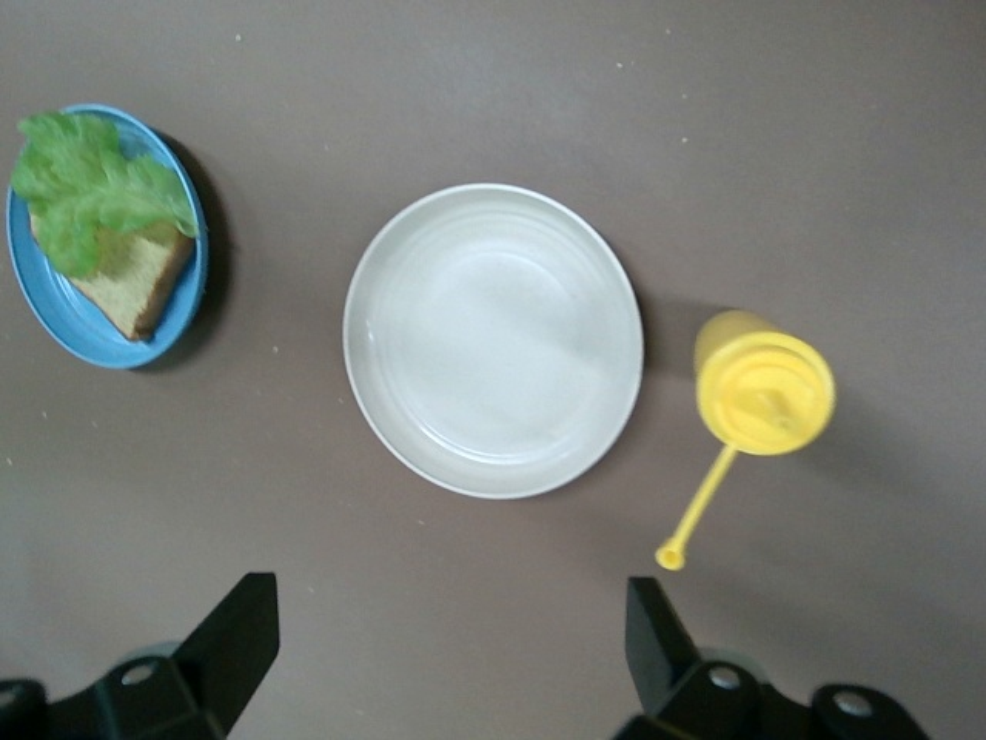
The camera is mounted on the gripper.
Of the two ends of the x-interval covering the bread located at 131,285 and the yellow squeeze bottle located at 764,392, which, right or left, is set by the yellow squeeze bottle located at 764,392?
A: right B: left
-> A
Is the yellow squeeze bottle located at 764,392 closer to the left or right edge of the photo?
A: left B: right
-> B
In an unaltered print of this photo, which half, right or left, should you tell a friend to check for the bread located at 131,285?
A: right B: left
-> B
